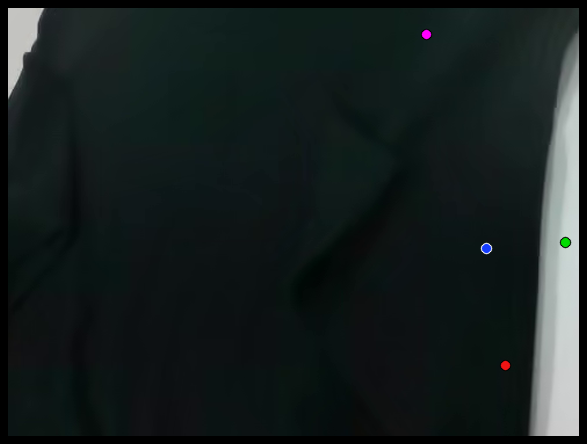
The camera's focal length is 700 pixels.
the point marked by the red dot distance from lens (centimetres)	23.6
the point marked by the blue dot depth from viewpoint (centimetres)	25.8
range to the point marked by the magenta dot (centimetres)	32.3
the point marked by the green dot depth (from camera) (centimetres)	24.0
